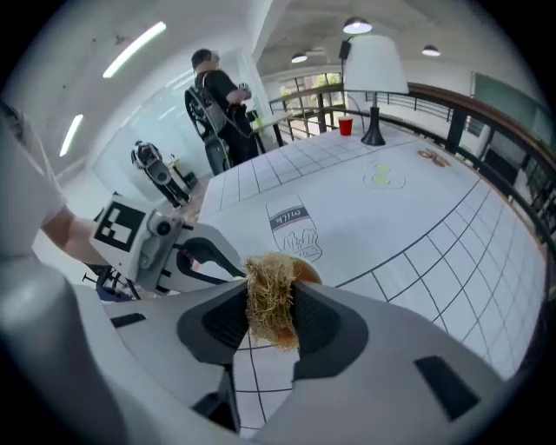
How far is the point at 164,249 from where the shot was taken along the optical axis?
13.2 centimetres

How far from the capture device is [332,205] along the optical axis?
0.893 feet

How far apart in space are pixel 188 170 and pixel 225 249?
3484 millimetres

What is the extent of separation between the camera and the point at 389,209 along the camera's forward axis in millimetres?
216

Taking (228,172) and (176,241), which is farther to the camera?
(228,172)

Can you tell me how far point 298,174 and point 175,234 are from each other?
0.350m

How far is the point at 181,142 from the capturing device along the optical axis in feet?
7.556

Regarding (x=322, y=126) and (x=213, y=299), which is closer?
(x=213, y=299)

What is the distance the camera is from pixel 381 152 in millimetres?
338

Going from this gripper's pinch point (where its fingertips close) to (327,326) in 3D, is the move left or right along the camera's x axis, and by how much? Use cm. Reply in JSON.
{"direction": "right", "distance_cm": 3.8}

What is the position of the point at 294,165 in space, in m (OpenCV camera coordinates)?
(0.062, -0.182, 0.430)

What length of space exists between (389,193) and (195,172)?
139.80 inches

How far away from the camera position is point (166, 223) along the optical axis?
0.134 metres

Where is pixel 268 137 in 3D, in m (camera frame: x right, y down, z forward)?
(-0.202, -2.046, 3.014)

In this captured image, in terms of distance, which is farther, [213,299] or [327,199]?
[327,199]

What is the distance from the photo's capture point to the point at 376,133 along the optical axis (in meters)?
0.355

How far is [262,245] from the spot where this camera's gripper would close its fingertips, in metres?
0.158

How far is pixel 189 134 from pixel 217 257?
133.09 inches

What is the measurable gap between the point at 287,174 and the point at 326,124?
1288 mm

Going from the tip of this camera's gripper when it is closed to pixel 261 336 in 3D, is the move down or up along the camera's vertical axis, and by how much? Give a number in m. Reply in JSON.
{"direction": "down", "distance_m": 0.047}

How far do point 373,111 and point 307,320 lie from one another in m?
0.583

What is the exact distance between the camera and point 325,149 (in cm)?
44.3

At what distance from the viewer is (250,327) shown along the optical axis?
92mm

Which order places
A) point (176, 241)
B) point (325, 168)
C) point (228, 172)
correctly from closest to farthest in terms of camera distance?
point (176, 241) < point (325, 168) < point (228, 172)

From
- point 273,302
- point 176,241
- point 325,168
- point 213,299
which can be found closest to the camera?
point 213,299

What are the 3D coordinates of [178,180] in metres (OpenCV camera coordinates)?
(-2.233, -0.873, 2.538)

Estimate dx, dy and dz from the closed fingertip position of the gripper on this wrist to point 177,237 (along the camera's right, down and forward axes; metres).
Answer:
(-0.124, -0.027, 0.043)
